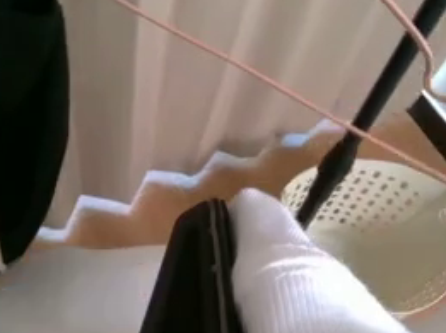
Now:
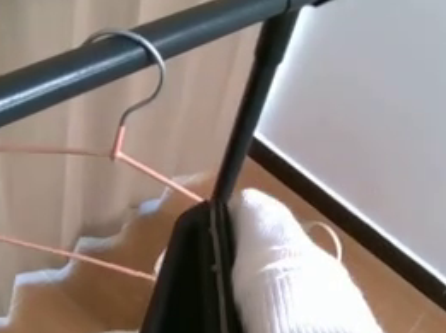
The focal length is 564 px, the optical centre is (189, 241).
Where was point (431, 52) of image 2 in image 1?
out of view
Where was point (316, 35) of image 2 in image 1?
out of view
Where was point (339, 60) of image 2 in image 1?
out of view
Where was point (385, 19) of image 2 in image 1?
out of view
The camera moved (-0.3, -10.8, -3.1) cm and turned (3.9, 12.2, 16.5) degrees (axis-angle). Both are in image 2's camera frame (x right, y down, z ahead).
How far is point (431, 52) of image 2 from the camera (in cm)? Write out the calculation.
Same point in image 1: out of view, so can't triangulate
Depth by eye ≈ 133.6 cm
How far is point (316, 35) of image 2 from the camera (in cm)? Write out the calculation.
Same point in image 1: out of view, so can't triangulate
Depth by eye ≈ 153.3 cm
